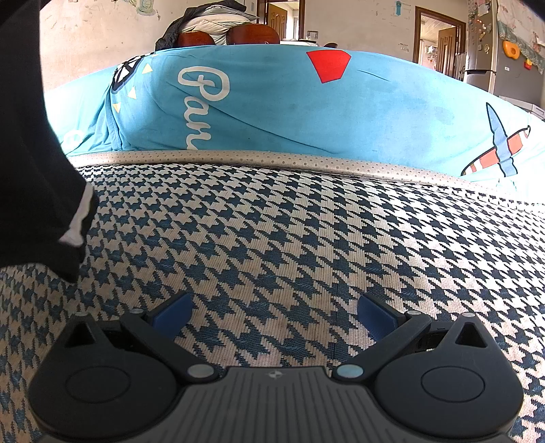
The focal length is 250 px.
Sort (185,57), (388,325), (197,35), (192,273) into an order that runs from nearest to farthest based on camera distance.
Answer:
(388,325)
(192,273)
(185,57)
(197,35)

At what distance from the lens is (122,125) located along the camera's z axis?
33.6cm

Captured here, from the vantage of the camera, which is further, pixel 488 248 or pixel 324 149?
pixel 324 149

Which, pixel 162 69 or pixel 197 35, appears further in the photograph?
pixel 197 35

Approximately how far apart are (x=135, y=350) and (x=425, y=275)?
0.191 m

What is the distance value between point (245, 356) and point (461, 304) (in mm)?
154

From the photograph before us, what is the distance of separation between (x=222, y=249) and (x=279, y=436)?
159 millimetres

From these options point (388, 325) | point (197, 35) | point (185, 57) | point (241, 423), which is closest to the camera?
point (241, 423)

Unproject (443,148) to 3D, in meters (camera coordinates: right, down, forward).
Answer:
(0.247, -0.130, 0.296)

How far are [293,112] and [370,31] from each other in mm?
3965

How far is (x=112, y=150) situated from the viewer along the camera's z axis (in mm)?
355

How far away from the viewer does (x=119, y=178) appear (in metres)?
0.289

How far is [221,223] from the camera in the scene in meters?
0.213

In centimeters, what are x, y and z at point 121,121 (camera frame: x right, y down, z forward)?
(-25.3, -19.1, 33.3)

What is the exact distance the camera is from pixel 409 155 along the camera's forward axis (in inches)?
12.12

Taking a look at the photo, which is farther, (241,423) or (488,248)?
(488,248)

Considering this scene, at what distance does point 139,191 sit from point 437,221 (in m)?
0.325

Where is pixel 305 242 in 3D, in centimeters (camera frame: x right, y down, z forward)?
(2.4, 0.4, 19.7)

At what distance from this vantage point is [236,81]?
0.994ft

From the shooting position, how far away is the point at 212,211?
22.6cm

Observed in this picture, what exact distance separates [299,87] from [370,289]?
275mm

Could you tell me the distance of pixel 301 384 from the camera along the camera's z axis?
0.172 feet

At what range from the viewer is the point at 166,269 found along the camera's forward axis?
0.564 ft
